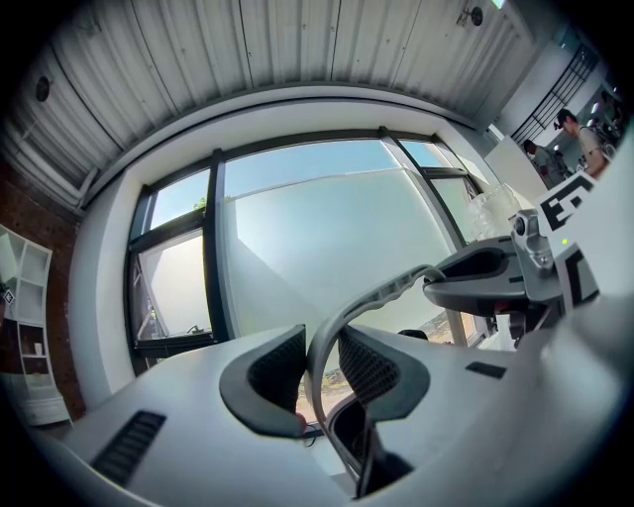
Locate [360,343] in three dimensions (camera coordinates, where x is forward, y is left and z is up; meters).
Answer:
(0.074, -0.022, -0.051)

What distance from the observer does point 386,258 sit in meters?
0.915

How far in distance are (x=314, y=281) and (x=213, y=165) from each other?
119.1 centimetres

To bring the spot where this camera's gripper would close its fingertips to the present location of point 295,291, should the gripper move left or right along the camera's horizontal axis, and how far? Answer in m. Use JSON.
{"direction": "left", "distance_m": 0.140}

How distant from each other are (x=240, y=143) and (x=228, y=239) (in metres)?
0.909

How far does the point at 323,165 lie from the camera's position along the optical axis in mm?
1136

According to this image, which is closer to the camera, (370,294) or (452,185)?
(370,294)

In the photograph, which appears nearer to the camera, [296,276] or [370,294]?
[370,294]

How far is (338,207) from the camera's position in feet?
3.299

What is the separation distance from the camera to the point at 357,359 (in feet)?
0.248

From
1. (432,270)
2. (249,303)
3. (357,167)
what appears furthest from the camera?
(357,167)

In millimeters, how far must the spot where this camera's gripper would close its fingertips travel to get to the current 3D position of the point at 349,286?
769

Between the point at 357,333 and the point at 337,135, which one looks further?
the point at 337,135

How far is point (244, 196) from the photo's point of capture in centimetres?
99.7

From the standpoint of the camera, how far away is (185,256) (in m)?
0.870

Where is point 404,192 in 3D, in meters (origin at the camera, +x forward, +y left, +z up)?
(1.108, -0.712, 0.496)

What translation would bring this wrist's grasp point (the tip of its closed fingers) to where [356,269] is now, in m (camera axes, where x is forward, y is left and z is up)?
(0.770, -0.213, -0.054)

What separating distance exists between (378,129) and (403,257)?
4.678ft

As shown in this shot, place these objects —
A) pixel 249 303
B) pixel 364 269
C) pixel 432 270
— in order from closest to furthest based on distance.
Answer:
1. pixel 432 270
2. pixel 249 303
3. pixel 364 269

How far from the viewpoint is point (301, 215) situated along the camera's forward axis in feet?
3.181

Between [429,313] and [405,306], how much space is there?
0.201m

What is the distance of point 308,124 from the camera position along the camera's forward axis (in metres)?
1.115

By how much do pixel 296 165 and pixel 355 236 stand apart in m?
0.752

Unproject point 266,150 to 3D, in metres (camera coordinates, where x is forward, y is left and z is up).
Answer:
(1.151, 0.467, 0.913)

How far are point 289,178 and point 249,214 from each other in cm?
41.4

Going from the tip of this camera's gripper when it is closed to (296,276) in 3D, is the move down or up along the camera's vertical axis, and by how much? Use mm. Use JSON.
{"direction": "down", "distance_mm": 90}

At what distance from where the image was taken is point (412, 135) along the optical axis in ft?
4.644
